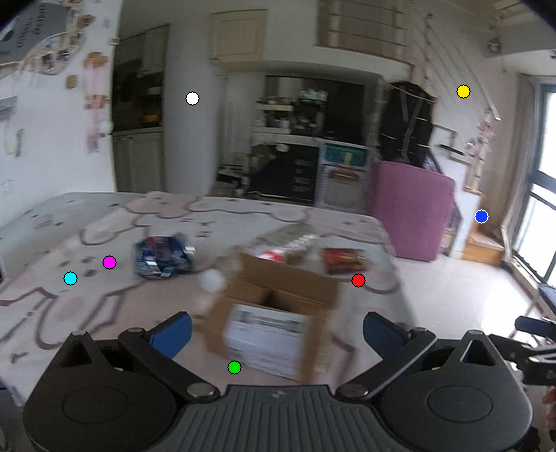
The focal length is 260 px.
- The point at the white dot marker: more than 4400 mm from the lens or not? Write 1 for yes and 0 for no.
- 0
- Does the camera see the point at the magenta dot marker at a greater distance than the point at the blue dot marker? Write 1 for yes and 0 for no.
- 0
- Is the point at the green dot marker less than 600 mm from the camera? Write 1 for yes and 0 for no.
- 1
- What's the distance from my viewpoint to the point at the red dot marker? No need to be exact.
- Roughly 429 mm.
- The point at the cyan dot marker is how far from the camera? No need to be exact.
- Roughly 357 mm.
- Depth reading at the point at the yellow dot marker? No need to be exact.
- Roughly 1418 mm.
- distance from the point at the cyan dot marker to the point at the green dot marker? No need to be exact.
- Roughly 351 mm.
